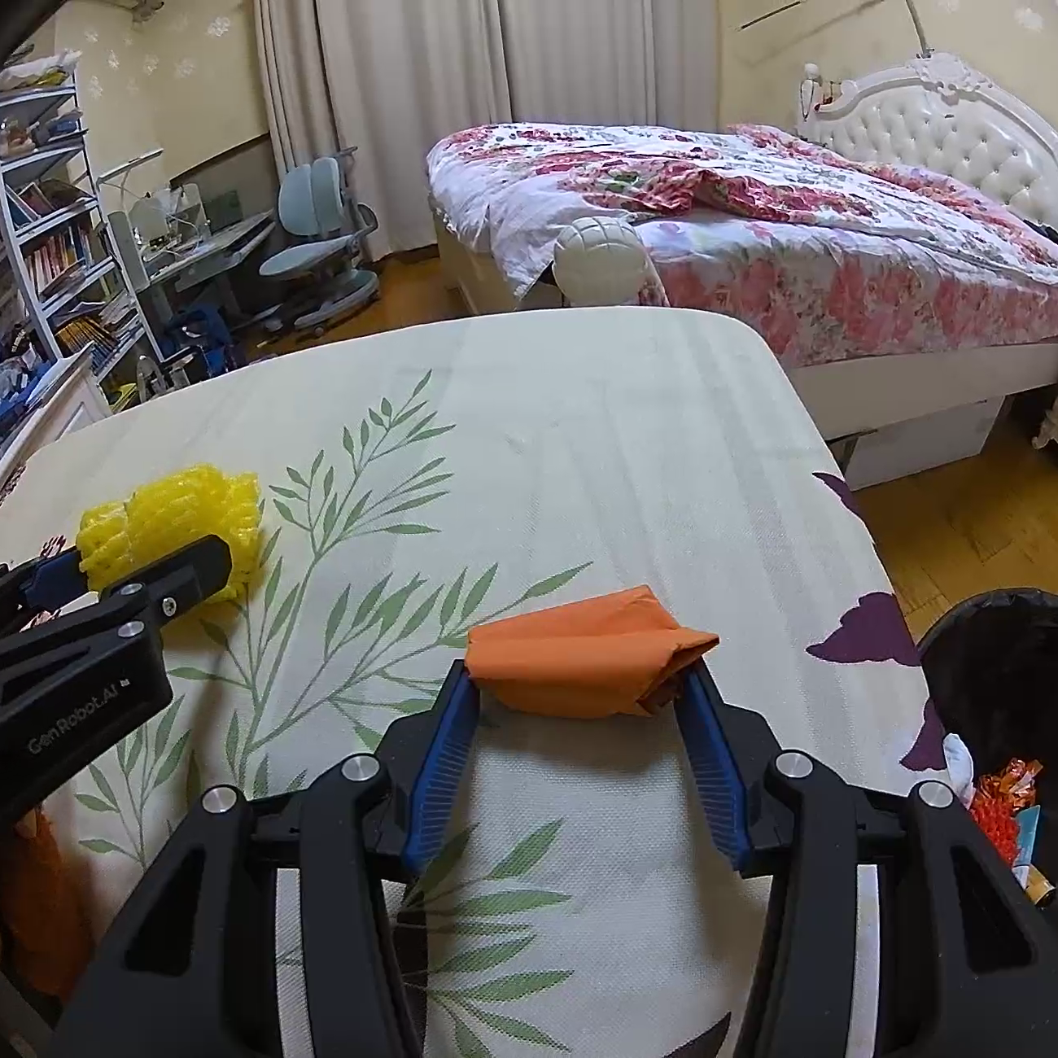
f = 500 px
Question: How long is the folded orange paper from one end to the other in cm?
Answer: close to 5.3 cm

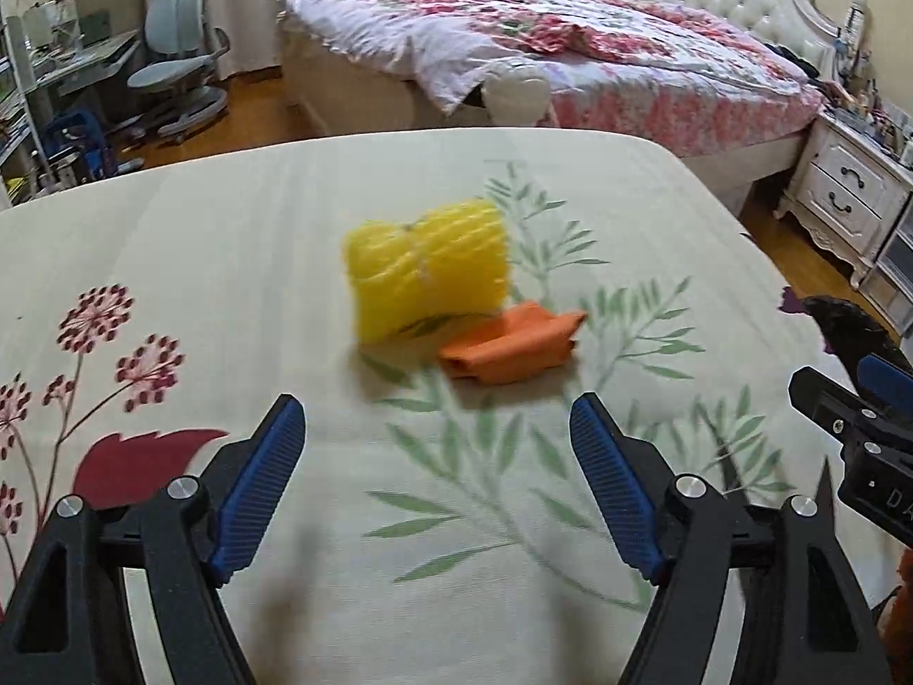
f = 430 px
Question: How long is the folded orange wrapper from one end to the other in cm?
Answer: close to 6.0 cm

